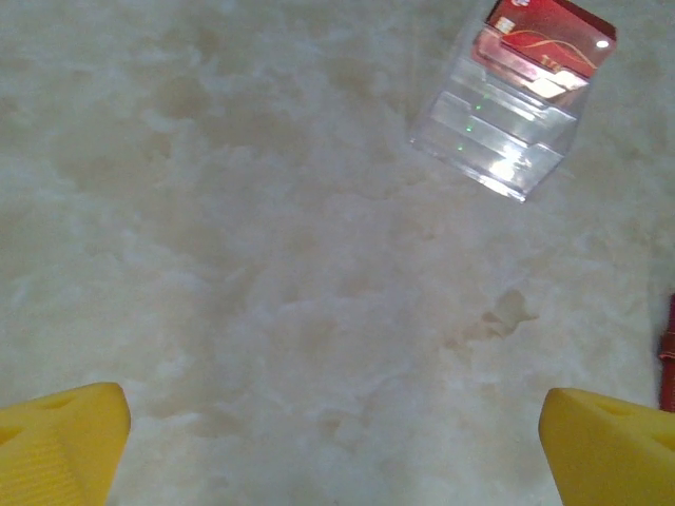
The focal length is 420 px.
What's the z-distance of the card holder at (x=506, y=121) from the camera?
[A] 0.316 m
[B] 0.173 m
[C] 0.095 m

A

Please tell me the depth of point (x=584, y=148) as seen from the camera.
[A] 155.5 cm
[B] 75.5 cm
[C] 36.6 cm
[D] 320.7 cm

C

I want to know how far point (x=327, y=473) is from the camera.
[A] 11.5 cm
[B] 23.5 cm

B

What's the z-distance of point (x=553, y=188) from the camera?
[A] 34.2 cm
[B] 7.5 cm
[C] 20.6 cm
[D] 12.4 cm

A

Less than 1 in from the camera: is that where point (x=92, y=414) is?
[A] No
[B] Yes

A

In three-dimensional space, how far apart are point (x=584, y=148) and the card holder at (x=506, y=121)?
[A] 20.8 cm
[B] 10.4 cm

B

